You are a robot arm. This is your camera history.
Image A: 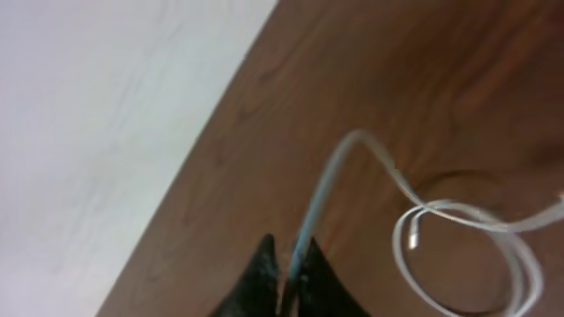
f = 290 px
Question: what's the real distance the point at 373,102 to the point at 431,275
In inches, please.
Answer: 7 inches

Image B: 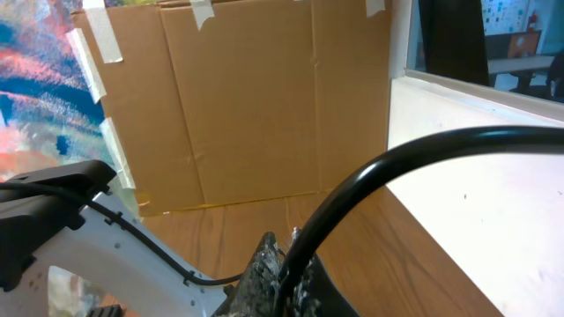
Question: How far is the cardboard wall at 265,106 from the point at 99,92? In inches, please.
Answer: 18 inches

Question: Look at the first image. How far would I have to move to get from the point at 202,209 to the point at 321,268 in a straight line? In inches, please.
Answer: 19 inches

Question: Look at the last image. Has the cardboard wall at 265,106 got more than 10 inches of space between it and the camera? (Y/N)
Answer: Y

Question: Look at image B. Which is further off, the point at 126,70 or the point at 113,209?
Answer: the point at 126,70

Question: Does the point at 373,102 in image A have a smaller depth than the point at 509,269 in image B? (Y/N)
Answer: Y

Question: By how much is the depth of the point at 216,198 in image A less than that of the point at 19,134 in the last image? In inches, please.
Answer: 12 inches

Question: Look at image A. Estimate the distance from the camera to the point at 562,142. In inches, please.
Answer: 8 inches

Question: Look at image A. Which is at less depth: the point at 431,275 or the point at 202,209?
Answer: the point at 431,275

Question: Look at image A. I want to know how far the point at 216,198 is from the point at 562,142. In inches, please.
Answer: 17 inches

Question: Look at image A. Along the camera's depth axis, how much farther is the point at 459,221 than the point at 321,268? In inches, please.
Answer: 7 inches

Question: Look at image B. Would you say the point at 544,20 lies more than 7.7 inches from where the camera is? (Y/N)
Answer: Y

